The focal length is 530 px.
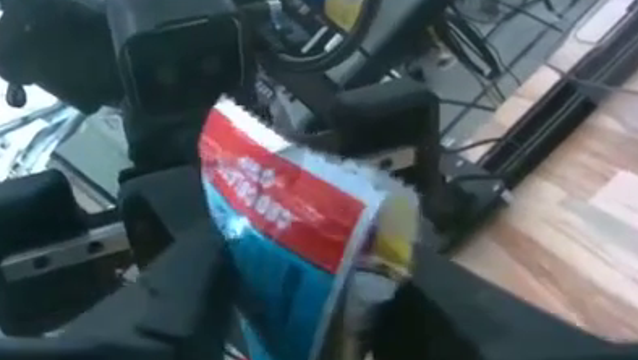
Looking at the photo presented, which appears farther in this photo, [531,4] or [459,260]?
[531,4]

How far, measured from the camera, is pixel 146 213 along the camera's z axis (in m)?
0.183

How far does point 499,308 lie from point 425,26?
3.638ft

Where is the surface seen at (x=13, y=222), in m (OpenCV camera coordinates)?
(-0.112, 0.016, 0.181)

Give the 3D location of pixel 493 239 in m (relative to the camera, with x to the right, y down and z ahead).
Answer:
(0.189, 0.064, 0.623)

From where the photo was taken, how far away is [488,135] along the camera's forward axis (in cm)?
76.4

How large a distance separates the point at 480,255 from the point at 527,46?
8.788ft

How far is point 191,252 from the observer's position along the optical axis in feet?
0.274

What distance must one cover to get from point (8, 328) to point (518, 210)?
0.551 meters

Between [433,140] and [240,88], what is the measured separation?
0.085 meters

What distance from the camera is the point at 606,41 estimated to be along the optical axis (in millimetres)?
714

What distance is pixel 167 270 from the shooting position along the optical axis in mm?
76

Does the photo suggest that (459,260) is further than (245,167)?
Yes

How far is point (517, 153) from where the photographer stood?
0.671m

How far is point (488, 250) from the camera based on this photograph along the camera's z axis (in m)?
0.614

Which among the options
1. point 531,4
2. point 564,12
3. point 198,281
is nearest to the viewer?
point 198,281

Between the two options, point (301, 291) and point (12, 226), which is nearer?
point (301, 291)

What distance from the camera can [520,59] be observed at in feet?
9.715

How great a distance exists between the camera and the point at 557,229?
558 mm

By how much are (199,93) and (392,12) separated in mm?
1010

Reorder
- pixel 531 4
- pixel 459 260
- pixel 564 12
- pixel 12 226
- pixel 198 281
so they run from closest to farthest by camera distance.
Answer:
pixel 198 281 → pixel 12 226 → pixel 459 260 → pixel 564 12 → pixel 531 4

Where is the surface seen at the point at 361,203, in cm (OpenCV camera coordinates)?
(0.6, 0.3, 7.7)

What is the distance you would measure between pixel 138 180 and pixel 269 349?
11.0 centimetres
